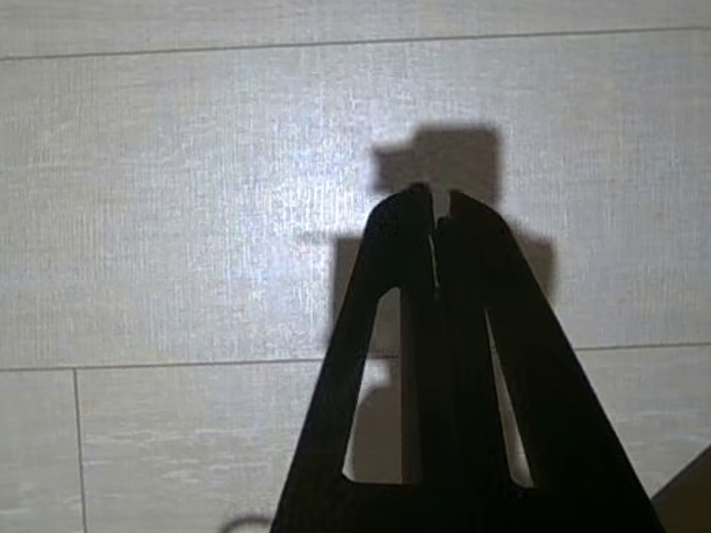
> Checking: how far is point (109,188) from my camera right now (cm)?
Point (109,188) appears at a camera distance of 55.9 centimetres.
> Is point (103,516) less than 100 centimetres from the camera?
Yes.
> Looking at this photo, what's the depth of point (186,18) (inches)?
Point (186,18) has a depth from the camera of 21.7 inches.
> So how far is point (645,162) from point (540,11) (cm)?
From point (645,162) to point (540,11) it is 11.5 centimetres.
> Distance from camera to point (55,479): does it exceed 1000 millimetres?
No.
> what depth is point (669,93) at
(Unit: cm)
In camera coordinates, point (669,93) has a depth of 55.0 centimetres.
